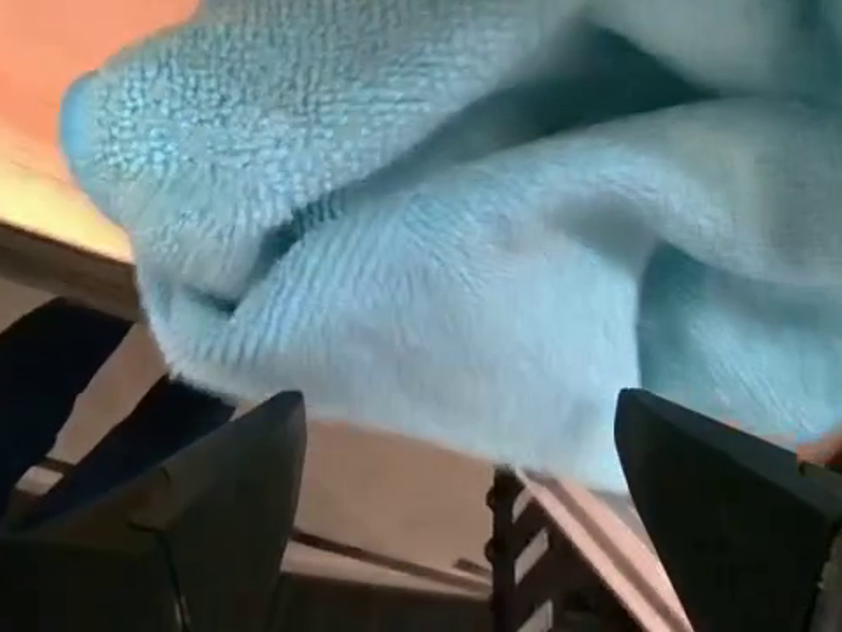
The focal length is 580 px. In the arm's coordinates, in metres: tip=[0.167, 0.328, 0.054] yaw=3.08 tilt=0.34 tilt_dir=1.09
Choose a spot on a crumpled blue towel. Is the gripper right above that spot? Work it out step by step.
Crumpled blue towel: at (546, 229)
Spot straight below the gripper: (471, 360)
Gap right in the image ≈ 0.011 m
Gap up in the image ≈ 0.027 m
Image right, in the arm's axes = (cos(yaw), sin(yaw)) = (cos(3.08), sin(3.08)) = (-0.998, 0.062)
Image up, in the arm's axes = (-sin(yaw), cos(yaw)) = (-0.062, -0.998)
Move = gap right × image right + gap up × image up = 0.011 × (-0.998, 0.062) + 0.027 × (-0.062, -0.998) = (-0.013, -0.026) m
Goal = tip + move = (0.167, 0.328) + (-0.013, -0.026) = (0.154, 0.302) m
Distance to move = √((-0.013)² + (-0.026)²) = 0.029 m
Lined up (within 0.02 m)? 0.029 ≥ 0.02, so no
